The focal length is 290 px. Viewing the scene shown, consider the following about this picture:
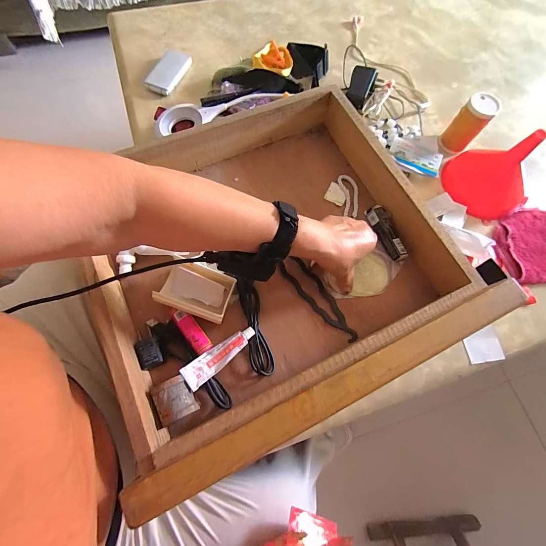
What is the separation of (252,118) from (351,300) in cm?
31.2

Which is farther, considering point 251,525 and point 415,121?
point 415,121

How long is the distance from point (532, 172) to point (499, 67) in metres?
0.283

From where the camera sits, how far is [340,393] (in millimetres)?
282

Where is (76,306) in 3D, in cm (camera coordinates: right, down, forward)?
(-29.3, 5.0, 43.3)

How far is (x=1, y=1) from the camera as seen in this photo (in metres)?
1.115

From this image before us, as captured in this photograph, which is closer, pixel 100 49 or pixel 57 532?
pixel 57 532

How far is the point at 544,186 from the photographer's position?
0.549 metres

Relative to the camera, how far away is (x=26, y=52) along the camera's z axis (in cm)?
134.3

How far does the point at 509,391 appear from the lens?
1.002m

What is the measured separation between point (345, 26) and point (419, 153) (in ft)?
1.305

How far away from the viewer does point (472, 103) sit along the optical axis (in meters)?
0.480

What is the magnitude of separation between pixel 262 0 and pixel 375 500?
4.564 feet

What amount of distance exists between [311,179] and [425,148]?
0.748 feet

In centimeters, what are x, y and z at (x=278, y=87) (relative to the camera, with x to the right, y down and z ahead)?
(0.9, -32.8, 51.3)

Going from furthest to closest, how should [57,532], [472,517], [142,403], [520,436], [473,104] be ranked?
[520,436]
[472,517]
[473,104]
[142,403]
[57,532]

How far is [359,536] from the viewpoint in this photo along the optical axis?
2.639 feet

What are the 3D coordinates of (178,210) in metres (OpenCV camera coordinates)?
(-0.077, -0.051, 0.235)

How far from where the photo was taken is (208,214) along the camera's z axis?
247 mm

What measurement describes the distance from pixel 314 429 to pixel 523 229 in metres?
0.473

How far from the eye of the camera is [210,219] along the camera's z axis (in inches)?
9.85

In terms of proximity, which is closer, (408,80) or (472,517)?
(408,80)

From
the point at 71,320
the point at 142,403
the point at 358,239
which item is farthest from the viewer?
the point at 71,320
